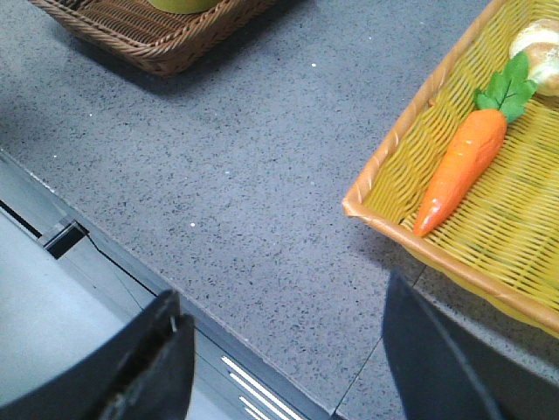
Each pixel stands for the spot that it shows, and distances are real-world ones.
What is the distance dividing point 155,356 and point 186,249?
0.27 m

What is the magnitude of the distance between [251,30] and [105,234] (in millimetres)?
311

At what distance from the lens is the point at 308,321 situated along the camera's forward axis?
0.32 metres

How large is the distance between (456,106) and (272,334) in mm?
264

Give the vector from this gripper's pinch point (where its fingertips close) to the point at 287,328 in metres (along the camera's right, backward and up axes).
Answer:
(0.005, -0.199, -0.062)

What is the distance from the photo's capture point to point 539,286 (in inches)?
12.75

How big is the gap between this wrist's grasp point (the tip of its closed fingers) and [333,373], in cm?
20.4

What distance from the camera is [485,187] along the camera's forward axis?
37.4cm

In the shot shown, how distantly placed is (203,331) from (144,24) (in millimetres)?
373

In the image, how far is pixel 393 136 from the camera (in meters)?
0.33

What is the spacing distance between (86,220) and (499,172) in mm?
368

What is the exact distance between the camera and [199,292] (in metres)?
0.33

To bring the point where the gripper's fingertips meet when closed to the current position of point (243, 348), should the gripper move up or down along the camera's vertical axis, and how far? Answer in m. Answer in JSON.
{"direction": "down", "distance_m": 0.078}

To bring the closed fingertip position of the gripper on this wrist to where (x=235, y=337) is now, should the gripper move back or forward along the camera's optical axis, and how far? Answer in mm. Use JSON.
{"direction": "forward", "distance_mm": 198}

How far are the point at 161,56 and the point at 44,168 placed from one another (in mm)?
154

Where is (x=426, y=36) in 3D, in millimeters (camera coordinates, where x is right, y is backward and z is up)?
(180, -520, 196)

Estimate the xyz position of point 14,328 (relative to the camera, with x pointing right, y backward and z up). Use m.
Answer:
(-0.726, -1.200, -0.355)

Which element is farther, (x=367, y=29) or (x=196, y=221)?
(x=367, y=29)

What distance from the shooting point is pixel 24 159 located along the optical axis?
1.371 ft

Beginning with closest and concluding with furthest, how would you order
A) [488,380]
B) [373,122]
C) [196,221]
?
1. [488,380]
2. [196,221]
3. [373,122]

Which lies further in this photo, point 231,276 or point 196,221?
point 196,221

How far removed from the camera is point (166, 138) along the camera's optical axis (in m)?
0.43

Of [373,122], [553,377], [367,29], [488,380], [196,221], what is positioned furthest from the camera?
[367,29]

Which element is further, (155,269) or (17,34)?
(17,34)

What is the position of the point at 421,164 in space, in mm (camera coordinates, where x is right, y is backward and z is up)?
(120, -359, 29)

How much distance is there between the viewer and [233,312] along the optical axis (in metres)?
0.32

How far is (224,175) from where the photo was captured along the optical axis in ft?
1.32
